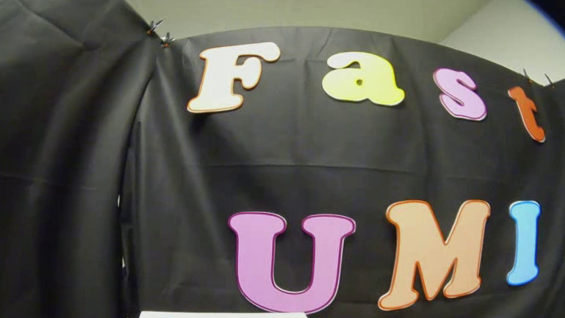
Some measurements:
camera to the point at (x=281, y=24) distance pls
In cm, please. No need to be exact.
approx. 94 cm
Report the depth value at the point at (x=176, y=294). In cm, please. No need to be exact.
approx. 55 cm
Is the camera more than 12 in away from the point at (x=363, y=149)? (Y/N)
Y
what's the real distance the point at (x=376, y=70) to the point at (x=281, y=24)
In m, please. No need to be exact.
approx. 0.46 m
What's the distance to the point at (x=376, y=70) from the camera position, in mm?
approx. 753 mm
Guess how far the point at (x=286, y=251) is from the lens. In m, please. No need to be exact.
approx. 0.60 m
